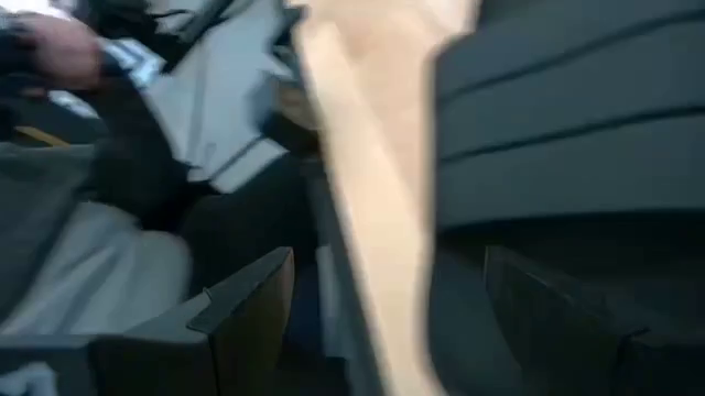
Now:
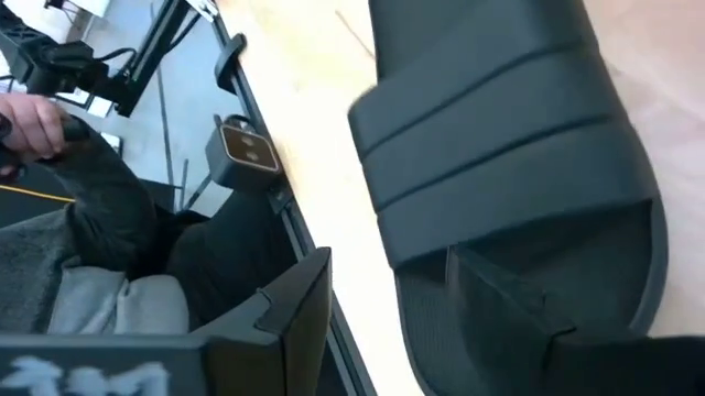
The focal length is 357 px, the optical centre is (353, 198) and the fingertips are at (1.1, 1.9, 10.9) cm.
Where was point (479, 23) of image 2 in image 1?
out of view
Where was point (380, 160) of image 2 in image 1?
[458, 110]
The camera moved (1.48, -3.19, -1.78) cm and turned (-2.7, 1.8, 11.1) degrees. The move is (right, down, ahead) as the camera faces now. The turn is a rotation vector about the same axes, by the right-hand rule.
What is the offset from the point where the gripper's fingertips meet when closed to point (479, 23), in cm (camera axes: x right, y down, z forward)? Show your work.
In image 1: out of view, so can't triangulate
Depth by eye ≈ 12.4 cm
Right of the camera = (x - centre x) × depth / focal length = (479 - 353) × 12.4 / 357 = 4.4 cm
Down from the camera = (y - centre y) × depth / focal length = (23 - 198) × 12.4 / 357 = -6.1 cm
Offset = (right, down, depth) - fingertips = (4.4, -6.1, 12.4) - (1.1, 1.9, 10.9) = (3.3, -8.0, 1.5) cm
Between the fingers? no
